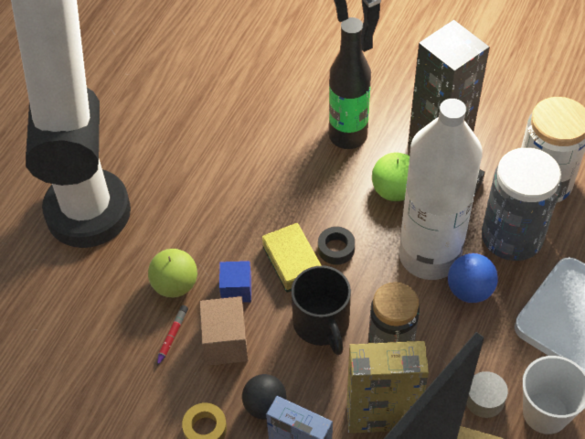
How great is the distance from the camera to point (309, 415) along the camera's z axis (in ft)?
4.089

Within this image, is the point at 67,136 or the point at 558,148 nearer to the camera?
the point at 67,136

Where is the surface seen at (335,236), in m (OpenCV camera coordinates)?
(0.061, 0.024, 1.487)

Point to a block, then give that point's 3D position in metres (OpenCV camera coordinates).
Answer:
[235,280], at (-0.077, 0.082, 1.411)

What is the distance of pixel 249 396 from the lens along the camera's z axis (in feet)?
4.275

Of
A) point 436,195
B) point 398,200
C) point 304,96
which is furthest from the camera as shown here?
point 304,96

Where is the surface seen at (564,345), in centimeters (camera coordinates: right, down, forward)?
(36.1, 16.7, 138.6)

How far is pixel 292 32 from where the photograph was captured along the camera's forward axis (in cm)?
173.3

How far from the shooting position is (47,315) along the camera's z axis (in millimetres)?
1433

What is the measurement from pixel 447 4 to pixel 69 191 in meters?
0.737

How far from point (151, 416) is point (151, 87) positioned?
1.869ft

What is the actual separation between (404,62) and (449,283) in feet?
1.446

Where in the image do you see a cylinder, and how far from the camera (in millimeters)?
(487, 394), 1318 millimeters

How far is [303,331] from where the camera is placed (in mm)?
1382

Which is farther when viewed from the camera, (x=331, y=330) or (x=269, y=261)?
(x=269, y=261)

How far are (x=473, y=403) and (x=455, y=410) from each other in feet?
1.328

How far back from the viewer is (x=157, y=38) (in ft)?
5.681

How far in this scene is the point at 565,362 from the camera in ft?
4.246

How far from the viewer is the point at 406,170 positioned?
148.4 cm
